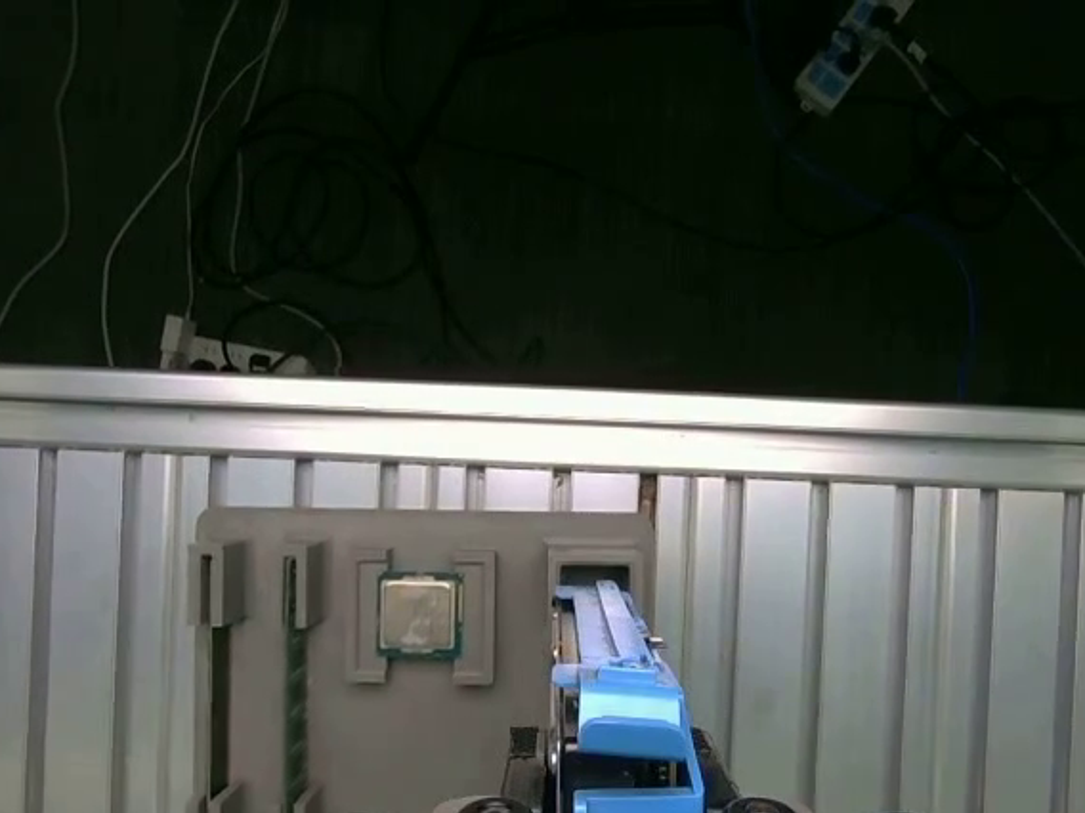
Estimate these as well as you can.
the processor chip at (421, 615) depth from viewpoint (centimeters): 32.8
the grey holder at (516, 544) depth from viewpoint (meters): 0.341
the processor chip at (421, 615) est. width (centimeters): 3.6
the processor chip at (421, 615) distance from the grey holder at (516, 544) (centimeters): 5.2
